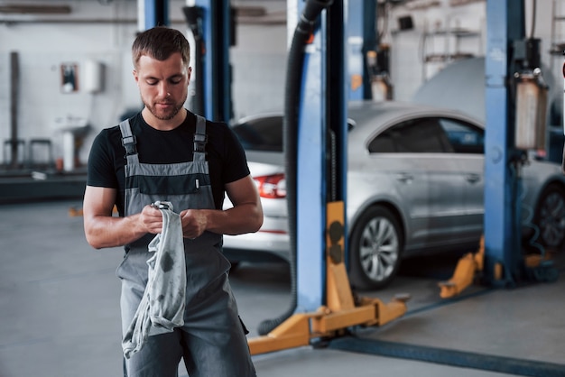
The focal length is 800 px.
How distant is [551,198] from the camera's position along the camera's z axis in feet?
26.6

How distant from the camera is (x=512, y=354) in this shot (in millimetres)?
4824

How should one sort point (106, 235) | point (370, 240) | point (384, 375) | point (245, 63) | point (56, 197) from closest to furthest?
point (106, 235), point (384, 375), point (370, 240), point (56, 197), point (245, 63)

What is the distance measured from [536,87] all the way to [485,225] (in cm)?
125

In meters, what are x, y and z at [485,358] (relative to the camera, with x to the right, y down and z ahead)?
(1.16, 0.97, 4.59)

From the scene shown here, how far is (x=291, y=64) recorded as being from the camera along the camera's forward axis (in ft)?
16.0

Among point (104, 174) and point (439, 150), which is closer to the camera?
point (104, 174)

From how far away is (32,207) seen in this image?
42.7 ft

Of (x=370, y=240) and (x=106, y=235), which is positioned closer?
(x=106, y=235)

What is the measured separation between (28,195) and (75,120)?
3605 millimetres

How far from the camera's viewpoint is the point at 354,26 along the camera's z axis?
9.54m

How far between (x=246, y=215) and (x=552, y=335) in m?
3.51

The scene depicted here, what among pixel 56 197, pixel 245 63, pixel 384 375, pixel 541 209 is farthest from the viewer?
pixel 245 63

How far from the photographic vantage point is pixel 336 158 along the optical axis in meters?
5.16

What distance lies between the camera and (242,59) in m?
17.8

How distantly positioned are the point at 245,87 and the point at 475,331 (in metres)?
13.0

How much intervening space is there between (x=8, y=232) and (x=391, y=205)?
18.7 feet

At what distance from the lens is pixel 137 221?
225cm

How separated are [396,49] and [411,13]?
81 centimetres

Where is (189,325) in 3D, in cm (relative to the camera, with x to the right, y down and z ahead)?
(-28, 41, 240)

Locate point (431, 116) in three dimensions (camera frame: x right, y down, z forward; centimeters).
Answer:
(132, -64, 710)

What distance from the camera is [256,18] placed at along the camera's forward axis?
18.0m
